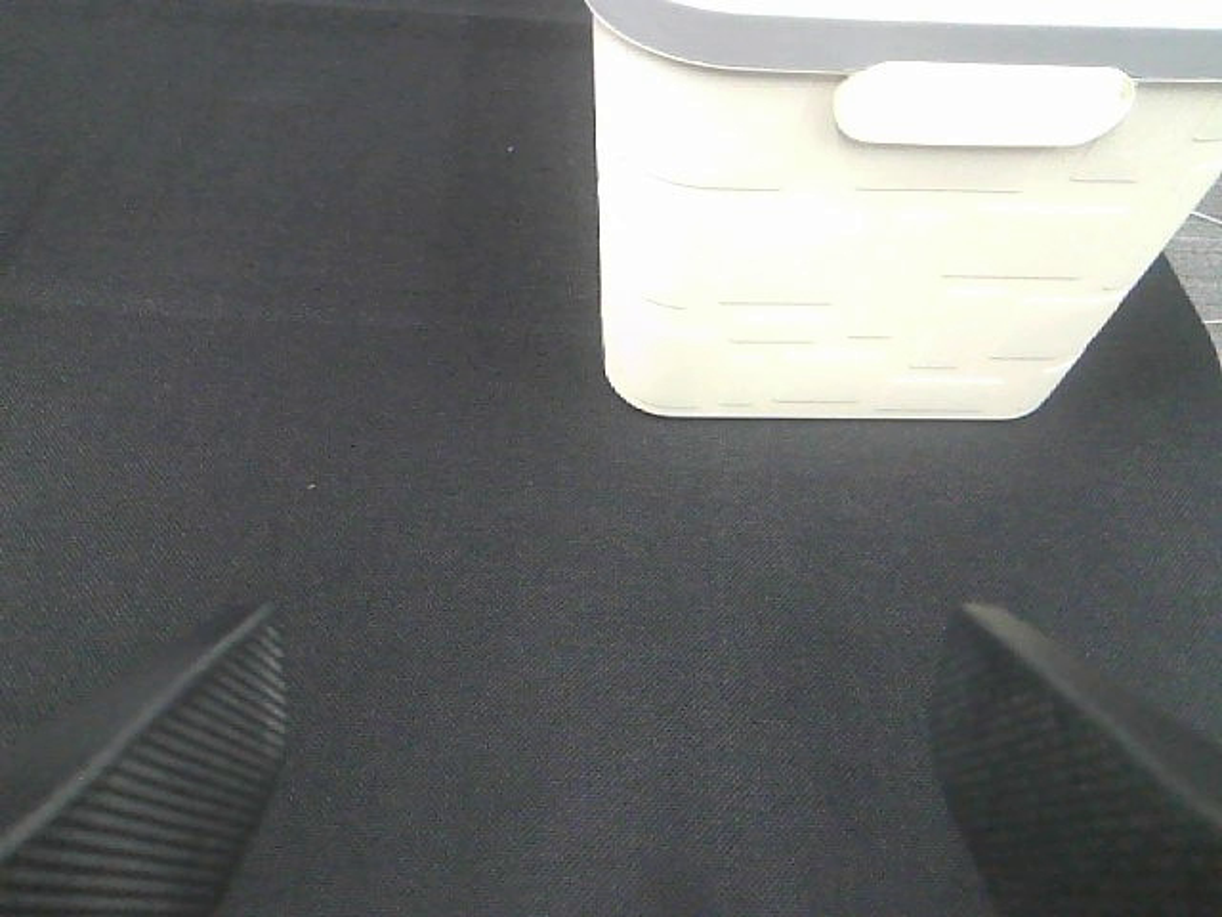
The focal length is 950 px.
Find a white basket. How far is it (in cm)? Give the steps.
Pixel: (820, 268)
Opposite edges: (600, 210), (1190, 210)
Span in pixels = 1190 − 600 = 590 px
Physical span ≈ 20.6 cm
Depth = focal length × physical span / span in pixels = 950 × 20.6 / 590 = 33.2 cm
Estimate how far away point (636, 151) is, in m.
0.318
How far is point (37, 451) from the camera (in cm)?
41.6
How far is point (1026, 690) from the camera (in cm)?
9.3
